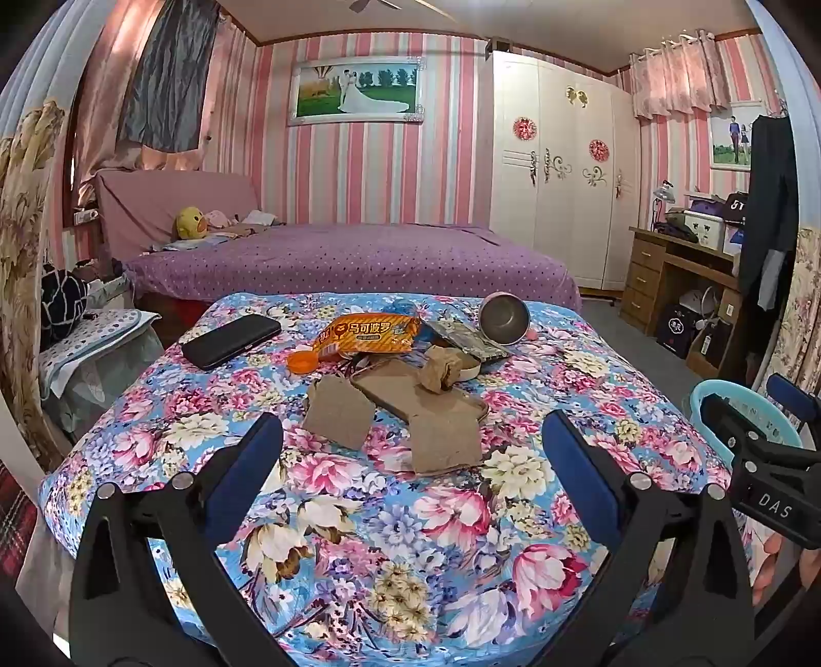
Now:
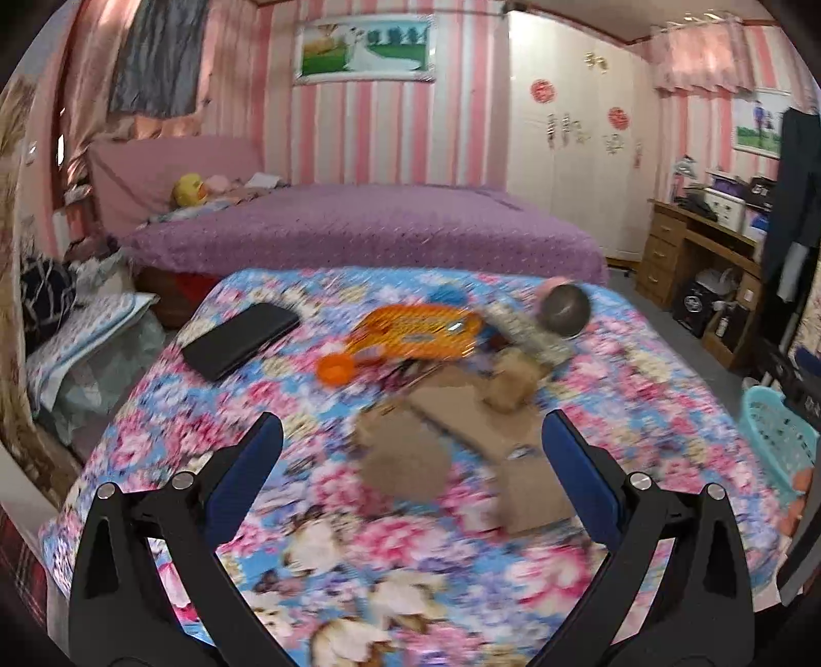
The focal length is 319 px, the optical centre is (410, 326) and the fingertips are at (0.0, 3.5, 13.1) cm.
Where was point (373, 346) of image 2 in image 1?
[331, 344]
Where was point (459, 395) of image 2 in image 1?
[399, 382]
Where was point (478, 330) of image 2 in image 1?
[418, 332]
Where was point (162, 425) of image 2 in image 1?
[163, 395]
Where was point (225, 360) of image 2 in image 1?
[217, 353]
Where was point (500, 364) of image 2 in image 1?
[427, 355]
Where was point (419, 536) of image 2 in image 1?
[341, 467]
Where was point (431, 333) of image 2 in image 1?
[378, 333]
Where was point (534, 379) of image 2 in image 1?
[454, 366]
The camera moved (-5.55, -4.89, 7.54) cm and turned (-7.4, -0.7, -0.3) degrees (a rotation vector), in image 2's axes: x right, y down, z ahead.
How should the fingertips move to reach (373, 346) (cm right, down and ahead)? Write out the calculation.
Match in image 1: (331, 344)
Lens distortion: small
With the camera's turn undone = (331, 344) rotated by (7.4, 0.7, 0.3) degrees = (335, 302)
Parallax in y = 302 - 346 = -44 px
Pixels from centre = 302 - 326 = -24 px
Depth = (focal length × move down - pixels from centre × move ahead) / parallax = (319 × (-4.89) - (-24) × 7.54) / (-44) = (-1559.91 - (-180.96)) / (-44) = -1378.95 / (-44) = 31.3 cm
Right of the camera = (x - centre x) × depth / focal length = (373 - 410) × 31.3 / 319 = -3.6 cm
Down from the camera = (y - centre y) × depth / focal length = (346 - 326) × 31.3 / 319 = 2.0 cm
Offset = (right, down, depth) - fingertips = (-3.6, 2.0, 31.3) - (0.0, 3.5, 13.1) = (-3.6, -1.5, 18.2) cm
Would the fingertips close on that exact spot? no
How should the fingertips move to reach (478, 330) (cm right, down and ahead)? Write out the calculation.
Match in image 1: (418, 332)
Lens distortion: small
With the camera's turn undone = (418, 332) rotated by (7.4, 0.7, 0.3) degrees = (422, 291)
Parallax in x = 422 - 478 = -56 px
Pixels from centre = 422 - 410 = 12 px
Depth = (focal length × move right - pixels from centre × move ahead) / parallax = (319 × (-5.55) - 12 × 7.54) / (-56) = (-1770.45 - 90.48) / (-56) = -1860.93 / (-56) = 33.2 cm
Right of the camera ≈ 7.3 cm
Down from the camera ≈ 0.4 cm
Offset = (right, down, depth) - fingertips = (7.3, 0.4, 33.2) - (0.0, 3.5, 13.1) = (7.3, -3.1, 20.1) cm
Would the fingertips close on that exact spot? no
